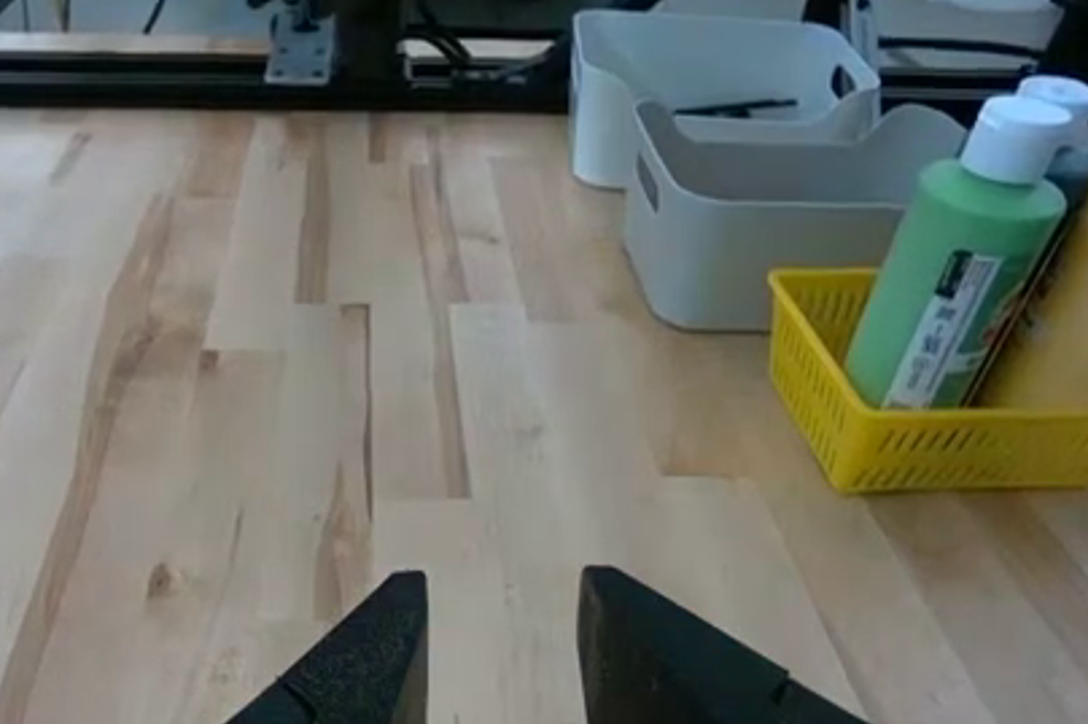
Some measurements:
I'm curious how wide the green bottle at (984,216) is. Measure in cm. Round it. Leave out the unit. 5
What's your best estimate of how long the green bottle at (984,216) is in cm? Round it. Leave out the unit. 12
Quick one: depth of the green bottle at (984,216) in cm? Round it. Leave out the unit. 31
